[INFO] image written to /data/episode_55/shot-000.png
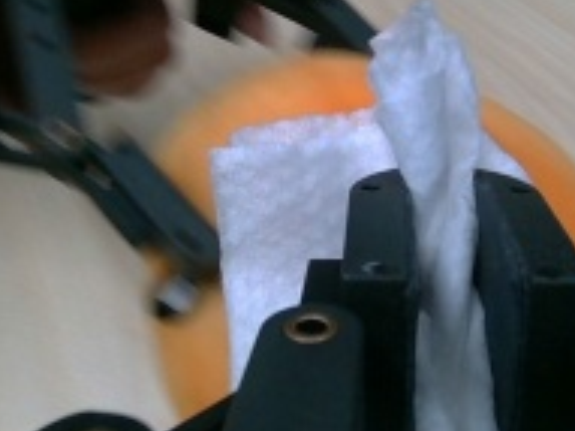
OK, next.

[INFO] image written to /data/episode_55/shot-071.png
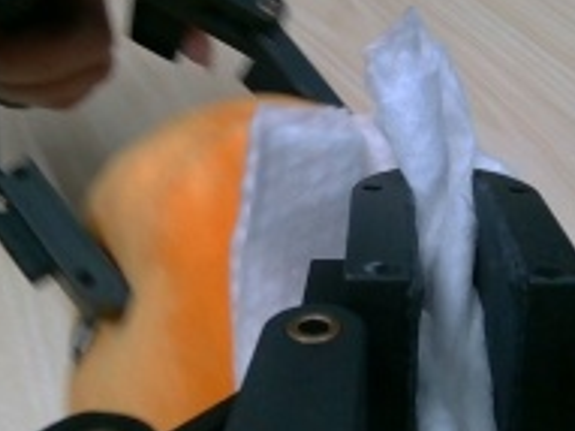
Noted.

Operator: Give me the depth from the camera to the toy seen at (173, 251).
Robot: About 118 mm.
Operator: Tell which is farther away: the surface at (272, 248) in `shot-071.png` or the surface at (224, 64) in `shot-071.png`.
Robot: The surface at (224, 64) in `shot-071.png`.
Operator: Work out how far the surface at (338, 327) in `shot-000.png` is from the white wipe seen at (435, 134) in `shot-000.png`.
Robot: About 48 mm.
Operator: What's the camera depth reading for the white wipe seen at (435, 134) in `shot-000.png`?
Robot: About 105 mm.
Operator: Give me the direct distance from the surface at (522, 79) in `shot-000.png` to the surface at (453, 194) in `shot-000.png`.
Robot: About 225 mm.
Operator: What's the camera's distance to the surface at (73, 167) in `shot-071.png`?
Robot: About 293 mm.
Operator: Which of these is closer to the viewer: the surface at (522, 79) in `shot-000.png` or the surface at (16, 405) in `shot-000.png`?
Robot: The surface at (16, 405) in `shot-000.png`.
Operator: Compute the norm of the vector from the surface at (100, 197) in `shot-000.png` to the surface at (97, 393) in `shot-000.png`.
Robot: About 102 mm.
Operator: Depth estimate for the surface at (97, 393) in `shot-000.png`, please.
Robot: About 232 mm.
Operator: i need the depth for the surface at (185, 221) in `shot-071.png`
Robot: About 118 mm.
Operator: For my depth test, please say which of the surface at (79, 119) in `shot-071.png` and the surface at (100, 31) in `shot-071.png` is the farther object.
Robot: The surface at (79, 119) in `shot-071.png`.
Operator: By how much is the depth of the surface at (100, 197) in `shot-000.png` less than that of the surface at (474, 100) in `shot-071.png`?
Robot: 141 mm.
